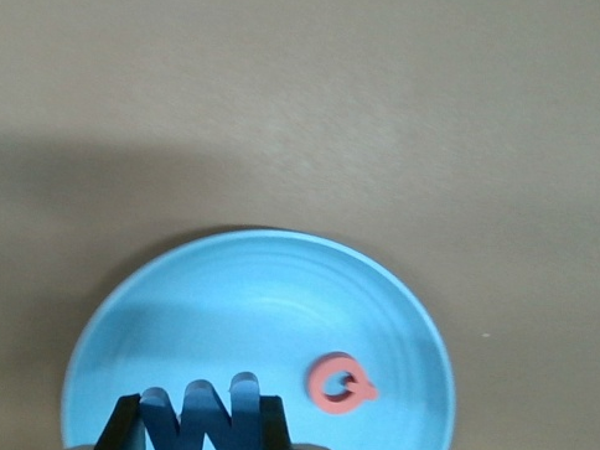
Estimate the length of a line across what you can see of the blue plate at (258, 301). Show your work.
True size ≈ 18.0 cm
Opposite edges: (86, 328), (450, 367)
Size in pixels = √((450 − 86)² + (367 − 328)²) = 366 px
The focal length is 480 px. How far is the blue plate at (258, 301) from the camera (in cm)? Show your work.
Depth = focal length × true size / size in pixels = 480 × 18.0 / 366 = 23.6 cm
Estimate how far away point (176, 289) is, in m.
0.242
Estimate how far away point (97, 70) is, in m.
0.232
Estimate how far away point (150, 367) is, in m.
0.253
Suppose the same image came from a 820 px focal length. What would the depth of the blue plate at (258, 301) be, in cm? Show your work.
Depth = focal length × true size / size in pixels = 820 × 18.0 / 366 = 40.3 cm
